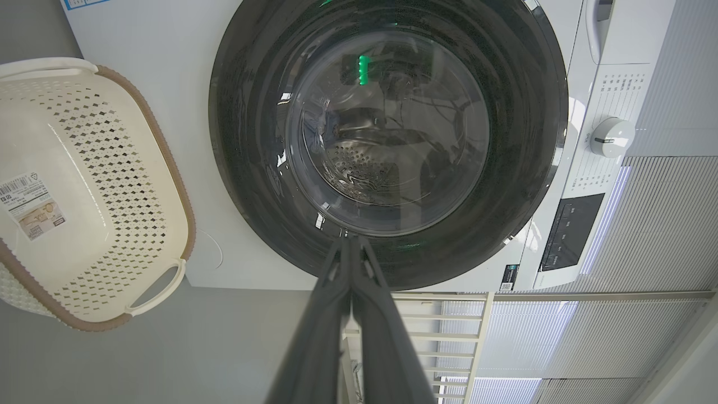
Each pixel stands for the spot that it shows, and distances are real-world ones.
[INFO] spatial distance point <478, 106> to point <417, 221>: 185mm
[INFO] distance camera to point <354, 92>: 378mm
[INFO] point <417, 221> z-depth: 428mm
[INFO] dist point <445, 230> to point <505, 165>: 122mm
